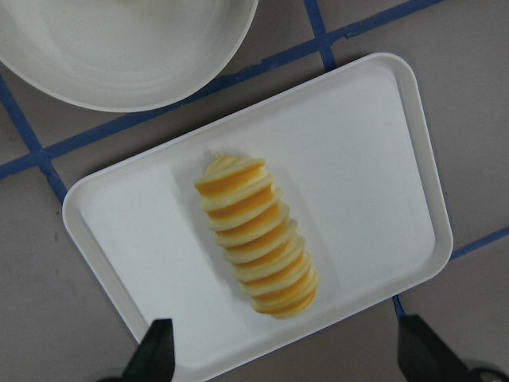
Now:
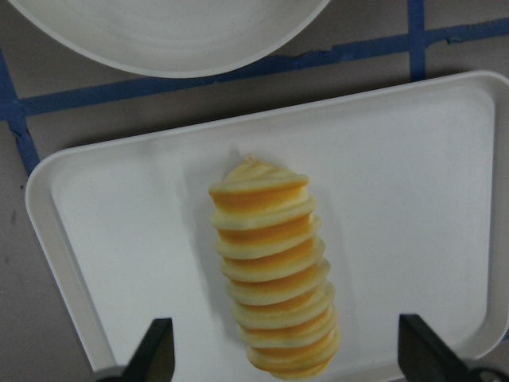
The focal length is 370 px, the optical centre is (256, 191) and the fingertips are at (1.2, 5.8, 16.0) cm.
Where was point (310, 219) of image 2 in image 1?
[272, 189]
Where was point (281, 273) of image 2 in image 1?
[259, 233]
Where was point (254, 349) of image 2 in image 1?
[254, 298]
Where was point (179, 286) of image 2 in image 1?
[189, 264]
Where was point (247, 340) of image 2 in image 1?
[247, 291]
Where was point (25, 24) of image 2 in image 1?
[41, 95]
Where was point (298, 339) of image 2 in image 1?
[284, 281]
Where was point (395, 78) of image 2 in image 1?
[313, 72]
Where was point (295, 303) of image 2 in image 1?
[275, 254]
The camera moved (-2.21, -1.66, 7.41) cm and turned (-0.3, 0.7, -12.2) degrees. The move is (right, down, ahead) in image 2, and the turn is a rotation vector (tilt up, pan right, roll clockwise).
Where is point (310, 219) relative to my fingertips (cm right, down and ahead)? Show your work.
Match in image 1: (272, 189)
Lens distortion: small
Without the rotation = (272, 189) rotated by (0.3, -0.7, 12.2) degrees = (268, 190)
Parallax in x = 268 − 310 = -42 px
Pixels from centre = 268 − 256 = 12 px
Depth = (focal length × move right − pixels from centre × move ahead) / parallax = (370 × (-2.21) − 12 × 7.41) / (-42) = (-817.7 − 88.92) / (-42) = -906.62 / (-42) = 21.6 cm
Right of the camera = (x − centre x) × depth / focal length = (310 − 256) × 21.6 / 370 = 3.2 cm
Down from the camera = (y − centre y) × depth / focal length = (219 − 191) × 21.6 / 370 = 1.6 cm
Offset = (right, down, depth) − fingertips = (3.2, 1.6, 21.6) − (1.2, 5.8, 16.0) = (2.0, -4.2, 5.6) cm
If I closed now, would that point be between the fingertips? no
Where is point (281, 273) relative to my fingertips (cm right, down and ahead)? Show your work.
Match in image 1: (259, 233)
Lens distortion: small
Without the rotation = (259, 233) rotated by (0.3, -0.7, 12.2) degrees = (246, 230)
Parallax in y = 230 − 273 = -43 px
Pixels from centre = 230 − 191 = 39 px
Depth = (focal length × move down − pixels from centre × move ahead) / parallax = (370 × (-1.66) − 39 × 7.41) / (-43) = (-614.2 − 288.99) / (-43) = -903.19 / (-43) = 21.0 cm
Right of the camera = (x − centre x) × depth / focal length = (281 − 256) × 21.0 / 370 = 1.4 cm
Down from the camera = (y − centre y) × depth / focal length = (273 − 191) × 21.0 / 370 = 4.7 cm
Offset = (right, down, depth) − fingertips = (1.4, 4.7, 21.0) − (1.2, 5.8, 16.0) = (0.2, -1.1, 5.0) cm
If I closed now, would that point be between the fingertips? no
